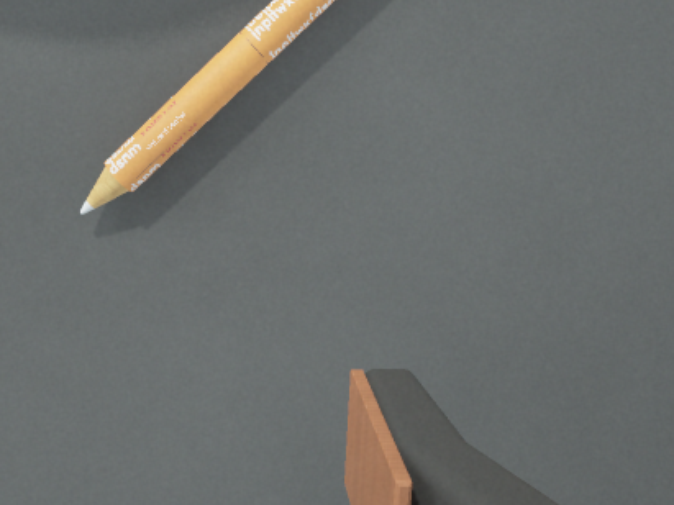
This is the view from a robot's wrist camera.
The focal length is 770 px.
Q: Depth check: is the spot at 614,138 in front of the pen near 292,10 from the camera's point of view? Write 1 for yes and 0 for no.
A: 0
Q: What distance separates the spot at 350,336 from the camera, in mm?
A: 223 millimeters
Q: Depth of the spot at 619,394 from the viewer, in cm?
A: 23.6 centimeters
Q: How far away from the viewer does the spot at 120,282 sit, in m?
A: 0.211 meters
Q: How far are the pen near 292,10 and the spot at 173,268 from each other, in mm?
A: 77 millimeters
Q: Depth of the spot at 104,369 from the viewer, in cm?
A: 21.6 centimeters
